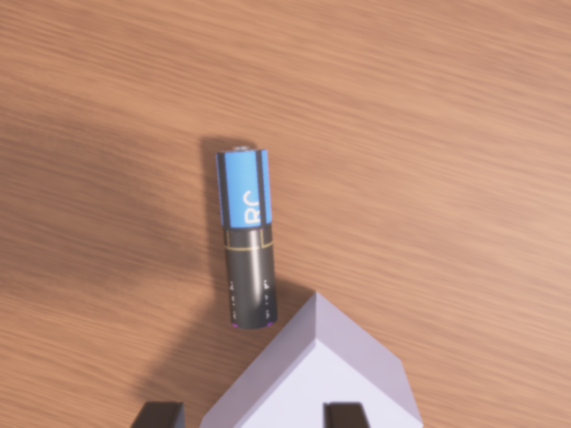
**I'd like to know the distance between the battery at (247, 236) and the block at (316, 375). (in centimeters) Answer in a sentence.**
The segment joining the battery at (247, 236) and the block at (316, 375) has a length of 5.2 cm.

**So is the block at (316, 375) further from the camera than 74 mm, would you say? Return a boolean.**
True

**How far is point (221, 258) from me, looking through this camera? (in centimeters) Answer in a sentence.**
The estimated depth of point (221, 258) from the camera is 18.4 cm.

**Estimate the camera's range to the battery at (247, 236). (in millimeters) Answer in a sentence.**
The distance from the camera to the battery at (247, 236) is 163 mm.

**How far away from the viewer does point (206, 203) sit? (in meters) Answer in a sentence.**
In this image, the depth of point (206, 203) is roughly 0.181 m.

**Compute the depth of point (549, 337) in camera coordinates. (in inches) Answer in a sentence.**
Point (549, 337) sits 7.1 in from the camera.

